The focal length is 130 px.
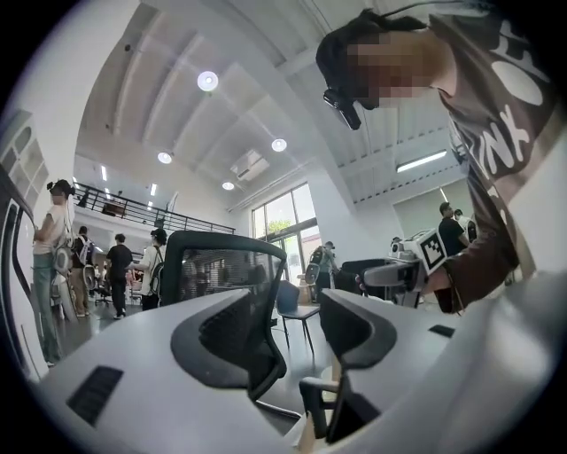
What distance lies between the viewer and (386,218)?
11.052 feet

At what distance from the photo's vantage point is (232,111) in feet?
11.08

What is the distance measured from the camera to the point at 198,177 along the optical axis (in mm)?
5833

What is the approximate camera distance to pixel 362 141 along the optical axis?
1771 millimetres

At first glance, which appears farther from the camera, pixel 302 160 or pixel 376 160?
pixel 302 160

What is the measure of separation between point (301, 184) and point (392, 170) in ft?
12.52

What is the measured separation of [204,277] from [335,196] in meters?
4.69

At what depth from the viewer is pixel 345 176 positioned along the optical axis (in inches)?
92.68

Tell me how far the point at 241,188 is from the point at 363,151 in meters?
5.57

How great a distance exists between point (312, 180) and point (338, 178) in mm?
2901

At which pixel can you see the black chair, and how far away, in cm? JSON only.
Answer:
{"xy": [221, 265], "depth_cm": 32.3}

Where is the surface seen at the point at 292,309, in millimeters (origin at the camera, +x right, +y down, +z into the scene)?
(108, 1127, 1617)

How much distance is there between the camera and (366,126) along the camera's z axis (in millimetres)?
1508

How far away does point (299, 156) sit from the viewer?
494.2 centimetres

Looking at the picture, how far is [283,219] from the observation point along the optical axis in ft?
19.24

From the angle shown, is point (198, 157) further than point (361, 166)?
Yes

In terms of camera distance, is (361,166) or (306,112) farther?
(361,166)

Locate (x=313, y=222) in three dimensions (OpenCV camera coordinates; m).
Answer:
(1.071, -0.146, 4.959)
